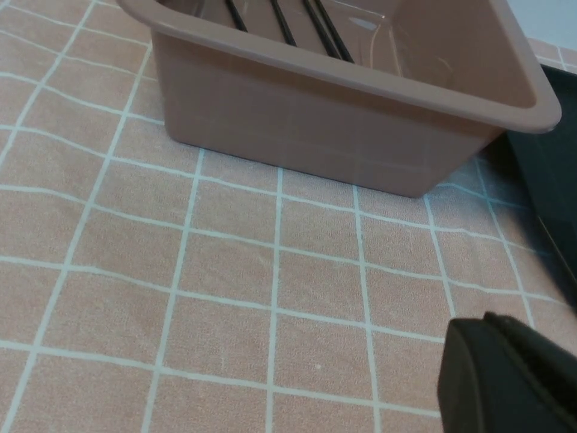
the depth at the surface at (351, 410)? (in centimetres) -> 23 cm
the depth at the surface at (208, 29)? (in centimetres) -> 23 cm
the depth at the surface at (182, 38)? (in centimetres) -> 23 cm
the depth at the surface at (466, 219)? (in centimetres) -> 34 cm
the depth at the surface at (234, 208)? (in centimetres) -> 29 cm
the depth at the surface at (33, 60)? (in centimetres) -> 32 cm
